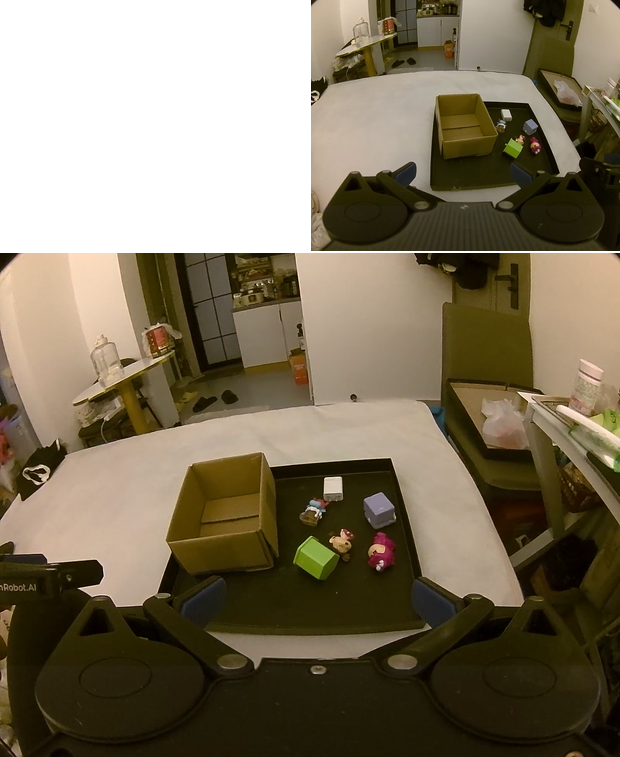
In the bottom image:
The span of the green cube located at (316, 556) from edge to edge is 6.0 centimetres.
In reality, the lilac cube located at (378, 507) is 5.0 centimetres wide.
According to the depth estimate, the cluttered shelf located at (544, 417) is 30.5 centimetres from the camera.
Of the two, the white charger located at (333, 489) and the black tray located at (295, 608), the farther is the white charger.
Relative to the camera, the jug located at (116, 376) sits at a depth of 81.4 centimetres.
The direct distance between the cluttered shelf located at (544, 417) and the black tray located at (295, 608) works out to 45.5 centimetres.
